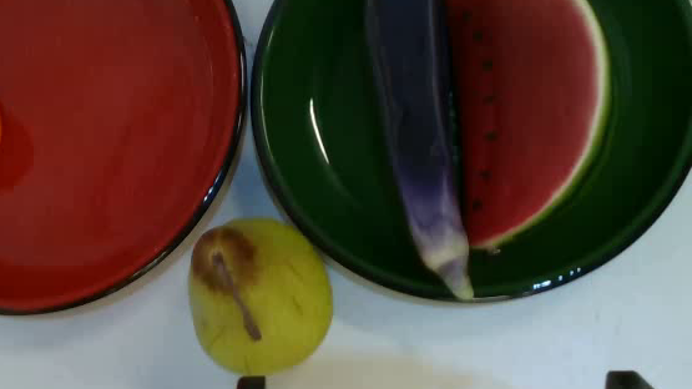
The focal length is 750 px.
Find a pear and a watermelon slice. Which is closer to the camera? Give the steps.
Pear: at (258, 281), depth ≈ 33.4 cm
Watermelon slice: at (526, 35), depth ≈ 36.7 cm
Compare the depths: 33.4 < 36.7
Closer: pear
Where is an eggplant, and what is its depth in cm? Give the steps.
Location: (405, 4)
Edges: (385, 137), (453, 129)
Size in the image = sqrt((453 - 385)^2 + (137 - 129)^2) = 68 px
Physical size ≈ 3.5 cm
Distance = focal length * physical size / size in the image = 750 * 3.5 / 68 = 38.6 cm
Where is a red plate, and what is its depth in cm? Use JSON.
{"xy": [111, 66], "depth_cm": 45.1}
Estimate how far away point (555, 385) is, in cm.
38.6
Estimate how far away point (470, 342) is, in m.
0.40
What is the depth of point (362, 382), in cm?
40.3
